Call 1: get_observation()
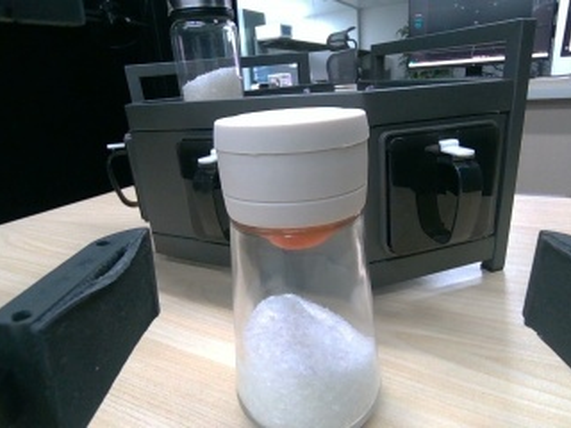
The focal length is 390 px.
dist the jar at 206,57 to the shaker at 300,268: 26 centimeters
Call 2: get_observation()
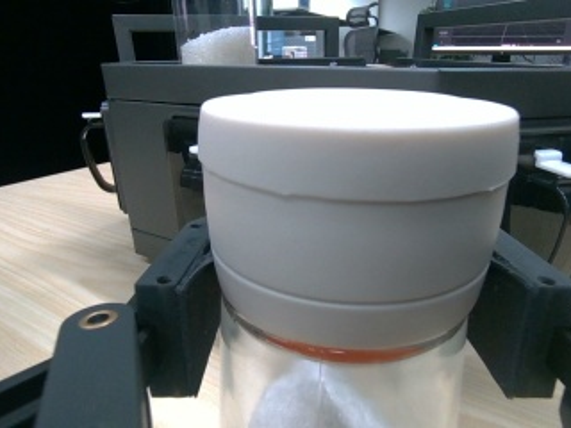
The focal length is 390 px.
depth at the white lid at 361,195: 5 centimeters
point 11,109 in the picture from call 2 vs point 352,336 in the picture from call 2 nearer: point 352,336 in the picture from call 2
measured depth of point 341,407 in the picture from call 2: 6 centimeters
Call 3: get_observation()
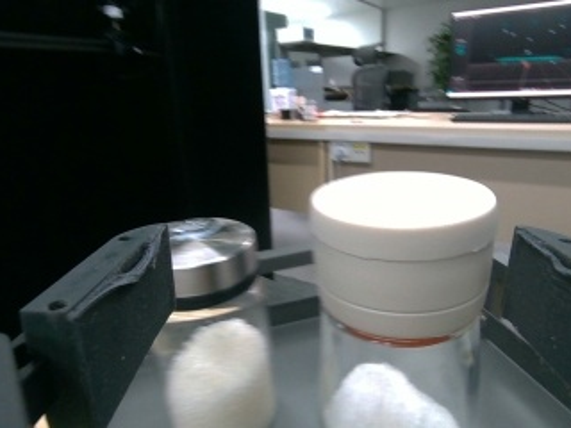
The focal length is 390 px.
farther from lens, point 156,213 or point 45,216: point 156,213
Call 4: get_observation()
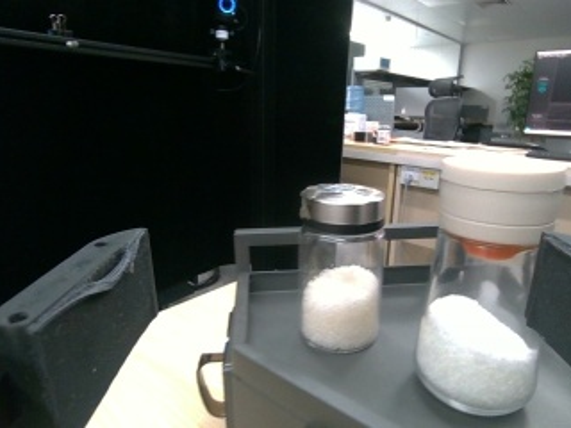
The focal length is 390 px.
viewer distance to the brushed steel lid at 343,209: 22 centimeters
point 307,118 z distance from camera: 135 centimeters
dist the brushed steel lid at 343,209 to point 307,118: 118 centimeters
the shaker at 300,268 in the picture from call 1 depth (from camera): 14 centimeters
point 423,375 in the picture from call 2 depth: 7 centimeters
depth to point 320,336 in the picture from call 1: 15 centimeters
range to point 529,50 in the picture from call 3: 161 centimeters
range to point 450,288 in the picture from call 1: 29 centimeters
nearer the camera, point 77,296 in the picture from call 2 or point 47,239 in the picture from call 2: point 77,296 in the picture from call 2
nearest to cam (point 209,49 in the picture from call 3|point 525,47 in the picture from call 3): point 209,49 in the picture from call 3
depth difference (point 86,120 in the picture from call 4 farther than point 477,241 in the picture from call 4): 101 centimeters
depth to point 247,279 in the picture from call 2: 6 centimeters
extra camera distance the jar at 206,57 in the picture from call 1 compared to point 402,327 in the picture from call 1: 9 centimeters
